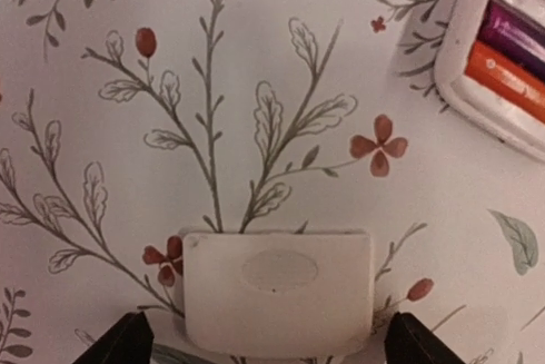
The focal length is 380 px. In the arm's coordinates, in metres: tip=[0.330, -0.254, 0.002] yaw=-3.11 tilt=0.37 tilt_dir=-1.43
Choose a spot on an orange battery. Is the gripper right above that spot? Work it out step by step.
Orange battery: pixel (488, 68)
Going straight down, the gripper lands at: (268, 331)
Gap right in the image ≈ 0.050 m
Gap up in the image ≈ 0.070 m
Image right, in the arm's axes = (cos(yaw), sin(yaw)) = (cos(-3.11), sin(-3.11)) = (-1.000, -0.032)
Image up, in the arm's axes = (-sin(yaw), cos(yaw)) = (0.032, -1.000)
Move = gap right × image right + gap up × image up = 0.050 × (-1.000, -0.032) + 0.070 × (0.032, -1.000) = (-0.048, -0.072) m
Goal = tip + move = (0.330, -0.254) + (-0.048, -0.072) = (0.282, -0.326) m
Length of the move = √((-0.048)² + (-0.072)²) = 0.087 m
Lined up (within 0.02 m)? 0.087 ≥ 0.02, so no
